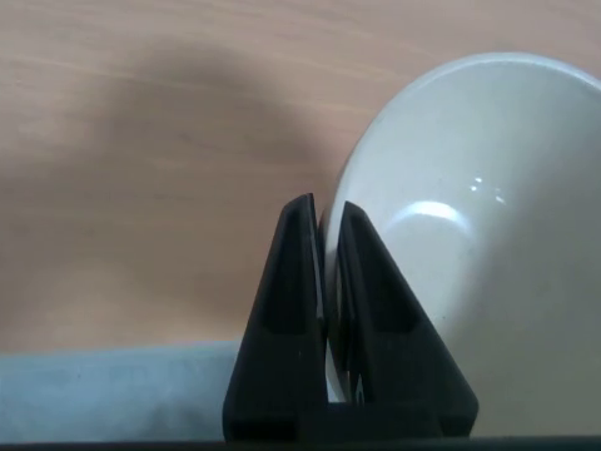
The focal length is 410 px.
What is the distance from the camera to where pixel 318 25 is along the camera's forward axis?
0.967 ft

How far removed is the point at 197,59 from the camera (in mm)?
232

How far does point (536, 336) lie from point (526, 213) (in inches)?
1.97

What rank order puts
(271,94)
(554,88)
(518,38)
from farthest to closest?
(518,38), (271,94), (554,88)

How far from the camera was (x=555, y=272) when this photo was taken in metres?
0.166

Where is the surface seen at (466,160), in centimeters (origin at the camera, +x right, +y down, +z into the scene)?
(6.6, -2.6, 16.3)

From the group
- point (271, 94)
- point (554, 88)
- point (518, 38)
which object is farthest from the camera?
point (518, 38)

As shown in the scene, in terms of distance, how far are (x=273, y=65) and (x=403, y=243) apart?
0.154 metres

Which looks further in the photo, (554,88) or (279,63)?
(279,63)

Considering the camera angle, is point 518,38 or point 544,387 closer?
point 544,387

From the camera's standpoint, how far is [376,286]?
0.087 metres

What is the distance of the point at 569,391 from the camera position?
0.153 m

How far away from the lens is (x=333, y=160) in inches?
9.79

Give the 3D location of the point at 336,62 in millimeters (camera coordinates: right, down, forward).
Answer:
(25, -114, 287)

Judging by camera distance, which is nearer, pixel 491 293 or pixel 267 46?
pixel 491 293

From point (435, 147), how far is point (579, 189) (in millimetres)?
59

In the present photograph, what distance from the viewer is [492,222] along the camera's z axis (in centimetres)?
17.5

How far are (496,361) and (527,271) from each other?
0.130 ft

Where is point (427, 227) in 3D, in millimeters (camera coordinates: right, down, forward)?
(53, 1, 172)

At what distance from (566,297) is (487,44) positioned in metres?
0.305

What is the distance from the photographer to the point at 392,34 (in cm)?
33.0

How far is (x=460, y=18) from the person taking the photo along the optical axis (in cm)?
38.8

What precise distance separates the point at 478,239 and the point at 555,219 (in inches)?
1.17
